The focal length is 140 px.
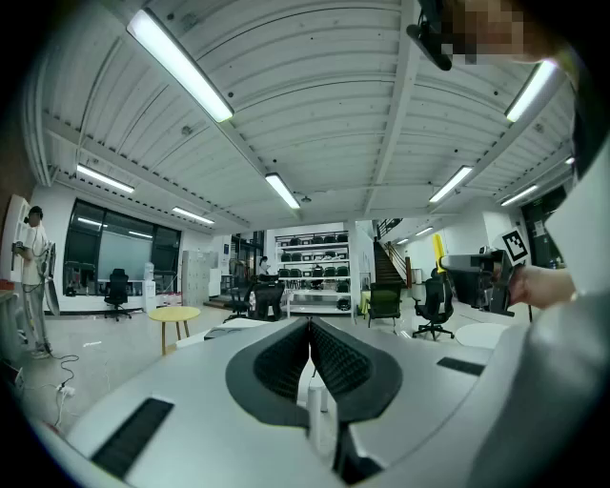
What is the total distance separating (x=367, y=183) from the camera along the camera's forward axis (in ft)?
9.141

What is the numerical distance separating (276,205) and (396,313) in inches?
141.58

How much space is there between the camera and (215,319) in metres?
3.030

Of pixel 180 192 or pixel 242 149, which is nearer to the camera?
pixel 242 149

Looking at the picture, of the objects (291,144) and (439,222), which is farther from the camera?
(439,222)

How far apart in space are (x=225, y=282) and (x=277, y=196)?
4330 millimetres

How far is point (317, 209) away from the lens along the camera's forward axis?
13.305ft

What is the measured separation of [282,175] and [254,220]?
8.656 feet

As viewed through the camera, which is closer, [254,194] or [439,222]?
[254,194]

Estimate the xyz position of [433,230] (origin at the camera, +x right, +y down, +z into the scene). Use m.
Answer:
(4.886, -0.631, 4.593)

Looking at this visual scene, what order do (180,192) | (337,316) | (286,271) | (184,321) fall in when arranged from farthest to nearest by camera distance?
1. (286,271)
2. (337,316)
3. (180,192)
4. (184,321)

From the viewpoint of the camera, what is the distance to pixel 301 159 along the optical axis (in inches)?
84.11

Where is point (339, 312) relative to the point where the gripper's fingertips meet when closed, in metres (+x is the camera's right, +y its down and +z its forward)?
(0.802, 1.631, 3.345)

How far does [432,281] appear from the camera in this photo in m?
1.704

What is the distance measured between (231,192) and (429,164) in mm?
4071

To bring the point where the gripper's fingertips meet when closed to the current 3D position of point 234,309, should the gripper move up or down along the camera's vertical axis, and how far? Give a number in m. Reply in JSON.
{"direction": "down", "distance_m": 1.359}

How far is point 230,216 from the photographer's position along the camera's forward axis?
4052 millimetres

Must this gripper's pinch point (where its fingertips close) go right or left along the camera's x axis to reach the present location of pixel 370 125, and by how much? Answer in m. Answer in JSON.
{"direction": "right", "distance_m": 0.794}

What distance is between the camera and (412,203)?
3579mm

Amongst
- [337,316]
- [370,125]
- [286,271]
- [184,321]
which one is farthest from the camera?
[286,271]

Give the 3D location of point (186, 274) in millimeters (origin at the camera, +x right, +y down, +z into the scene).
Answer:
(-3928, 898, 3818)

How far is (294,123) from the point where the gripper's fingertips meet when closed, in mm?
2091

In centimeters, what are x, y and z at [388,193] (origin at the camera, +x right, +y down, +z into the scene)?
(196.6, -128.4, 316.0)

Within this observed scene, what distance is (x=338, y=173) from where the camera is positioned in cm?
250.7

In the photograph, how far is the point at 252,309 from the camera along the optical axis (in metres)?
2.331

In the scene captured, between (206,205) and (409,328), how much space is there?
5.315 meters

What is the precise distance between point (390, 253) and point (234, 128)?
22.226ft
